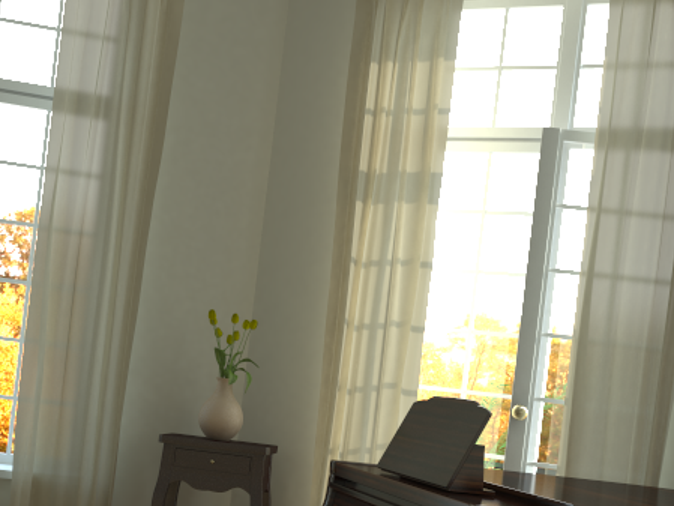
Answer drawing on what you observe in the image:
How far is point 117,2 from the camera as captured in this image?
21.0ft

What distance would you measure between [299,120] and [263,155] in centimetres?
25

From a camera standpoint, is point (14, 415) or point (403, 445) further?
point (14, 415)

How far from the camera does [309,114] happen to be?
6653 mm

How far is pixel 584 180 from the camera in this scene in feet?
19.7

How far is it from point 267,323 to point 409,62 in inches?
56.9

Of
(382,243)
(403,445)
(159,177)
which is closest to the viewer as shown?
(403,445)

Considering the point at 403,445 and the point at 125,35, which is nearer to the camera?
the point at 403,445

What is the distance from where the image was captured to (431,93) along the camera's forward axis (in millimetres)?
6150

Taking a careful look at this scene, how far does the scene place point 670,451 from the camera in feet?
18.1

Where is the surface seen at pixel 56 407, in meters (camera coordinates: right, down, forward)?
(-1.32, 0.73, 6.24)

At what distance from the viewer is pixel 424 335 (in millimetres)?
5968

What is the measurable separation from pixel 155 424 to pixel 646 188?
2605 millimetres

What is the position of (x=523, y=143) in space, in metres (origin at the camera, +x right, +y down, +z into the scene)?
(0.88, -0.52, 6.40)

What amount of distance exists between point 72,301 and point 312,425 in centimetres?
128

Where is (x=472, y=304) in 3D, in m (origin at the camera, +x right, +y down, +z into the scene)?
(0.65, 0.25, 6.41)

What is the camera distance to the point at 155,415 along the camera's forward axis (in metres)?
6.49

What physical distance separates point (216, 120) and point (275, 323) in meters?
1.04

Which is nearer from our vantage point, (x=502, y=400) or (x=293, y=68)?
(x=502, y=400)

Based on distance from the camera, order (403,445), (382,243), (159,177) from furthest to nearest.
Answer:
(159,177), (382,243), (403,445)

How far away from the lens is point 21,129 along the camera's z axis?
6733 mm

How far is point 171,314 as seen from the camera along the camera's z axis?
6.55 meters

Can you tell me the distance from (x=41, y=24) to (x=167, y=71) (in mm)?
804
